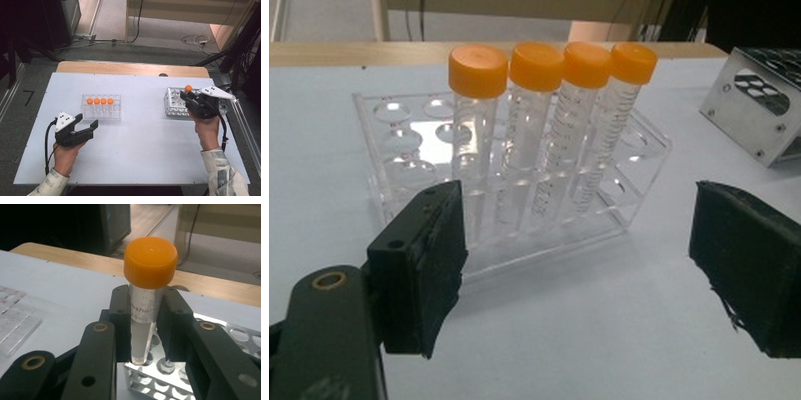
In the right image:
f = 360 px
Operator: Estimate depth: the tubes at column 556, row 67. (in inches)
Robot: About 5.3 inches
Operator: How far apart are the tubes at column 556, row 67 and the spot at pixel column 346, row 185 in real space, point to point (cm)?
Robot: About 16.8 centimeters
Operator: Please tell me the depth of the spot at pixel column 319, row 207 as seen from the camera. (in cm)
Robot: About 21.7 centimeters
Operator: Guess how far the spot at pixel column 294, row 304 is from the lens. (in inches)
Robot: About 2.4 inches
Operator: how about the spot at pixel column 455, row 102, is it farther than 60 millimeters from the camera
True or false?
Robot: True
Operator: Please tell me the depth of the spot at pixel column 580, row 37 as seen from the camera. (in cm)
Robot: About 218.5 centimeters
